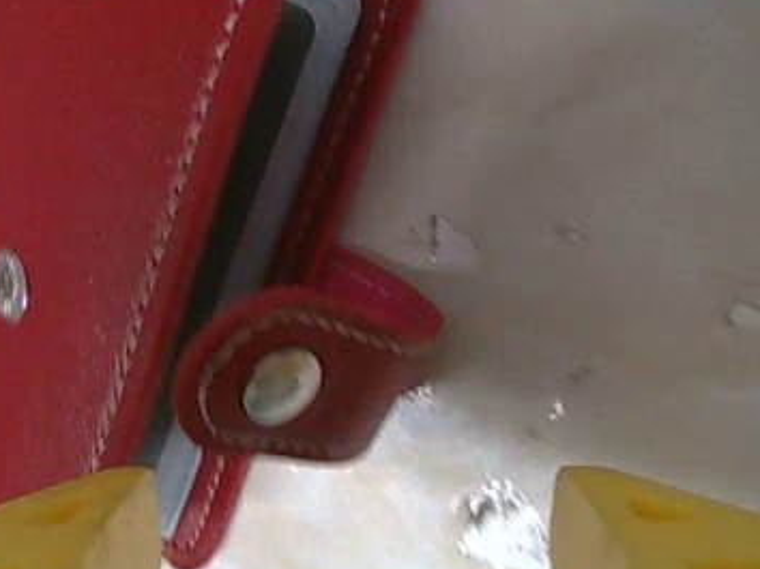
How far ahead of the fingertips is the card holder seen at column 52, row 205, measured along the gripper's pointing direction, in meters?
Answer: The card holder seen at column 52, row 205: 0.023 m.
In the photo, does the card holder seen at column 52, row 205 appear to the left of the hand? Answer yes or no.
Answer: yes
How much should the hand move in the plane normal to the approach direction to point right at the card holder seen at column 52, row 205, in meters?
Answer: It's 0.037 m to the left and 0.026 m up in the gripper's frame.
